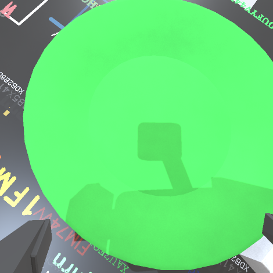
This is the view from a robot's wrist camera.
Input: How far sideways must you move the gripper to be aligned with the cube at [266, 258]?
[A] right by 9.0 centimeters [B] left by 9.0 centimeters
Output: A
